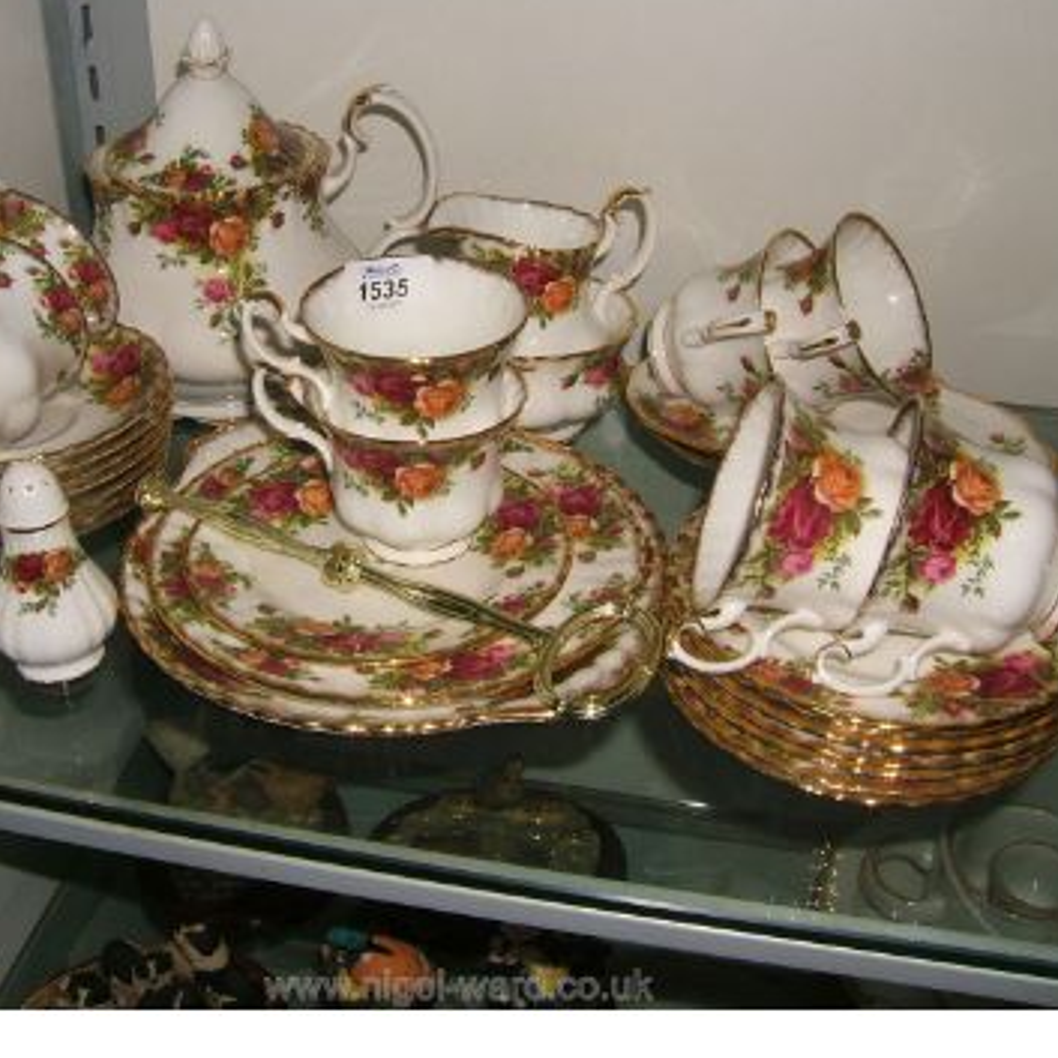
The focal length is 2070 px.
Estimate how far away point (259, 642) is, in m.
0.790
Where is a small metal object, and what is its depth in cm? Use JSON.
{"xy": [439, 600], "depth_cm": 80.9}
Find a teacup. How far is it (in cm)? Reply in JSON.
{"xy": [969, 558], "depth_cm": 75.4}
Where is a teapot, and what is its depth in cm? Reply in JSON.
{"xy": [226, 217], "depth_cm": 89.0}
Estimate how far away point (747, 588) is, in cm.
77.0
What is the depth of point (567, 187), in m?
0.975
